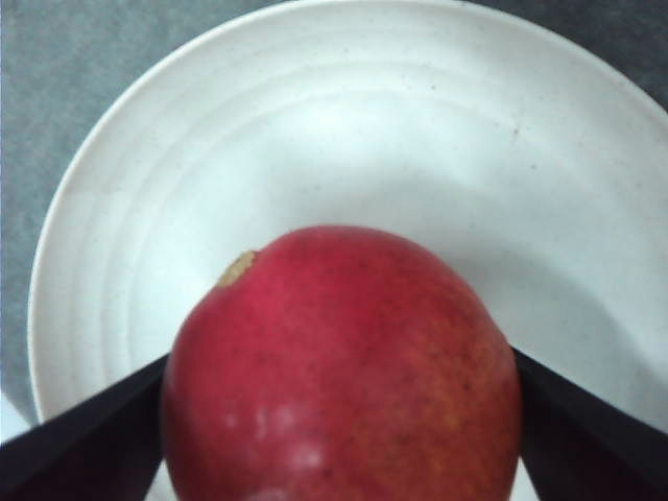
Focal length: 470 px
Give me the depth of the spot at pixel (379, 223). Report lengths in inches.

Depth: 5.5 inches.

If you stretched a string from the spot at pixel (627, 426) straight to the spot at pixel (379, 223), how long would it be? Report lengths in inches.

I'd say 3.1 inches.

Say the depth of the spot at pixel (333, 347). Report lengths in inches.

Somewhere near 3.0 inches.

